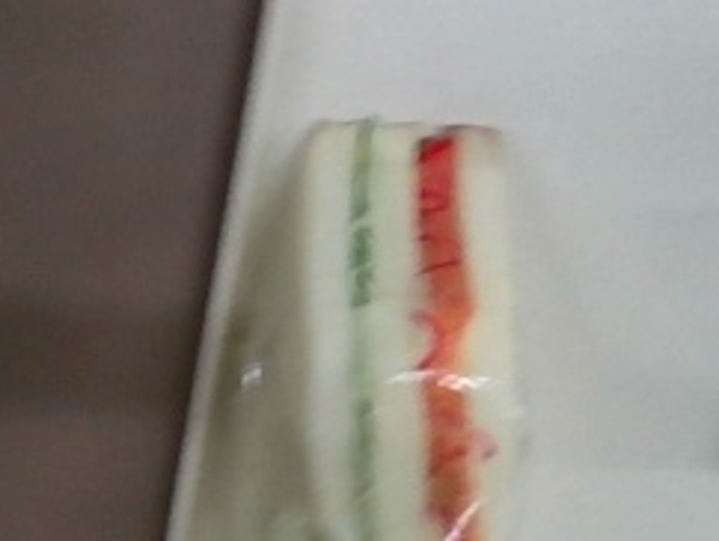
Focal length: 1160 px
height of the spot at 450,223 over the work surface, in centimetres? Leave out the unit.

3.6

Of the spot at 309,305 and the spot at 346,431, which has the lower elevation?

spot at 309,305

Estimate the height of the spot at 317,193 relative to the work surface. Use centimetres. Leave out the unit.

2.2

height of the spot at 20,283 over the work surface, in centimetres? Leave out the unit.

0.0

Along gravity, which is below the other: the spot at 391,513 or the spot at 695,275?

spot at 695,275

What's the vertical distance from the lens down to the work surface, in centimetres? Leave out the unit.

30.0

